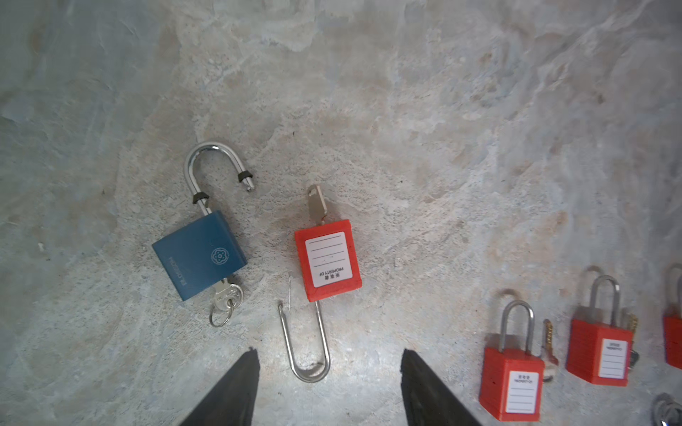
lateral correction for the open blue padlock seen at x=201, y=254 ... Left.
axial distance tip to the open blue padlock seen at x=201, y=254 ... 66 mm.
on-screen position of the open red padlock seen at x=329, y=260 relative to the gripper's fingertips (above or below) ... Above.
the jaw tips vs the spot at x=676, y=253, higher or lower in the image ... Lower.
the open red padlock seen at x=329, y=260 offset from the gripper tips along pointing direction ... 72 mm.
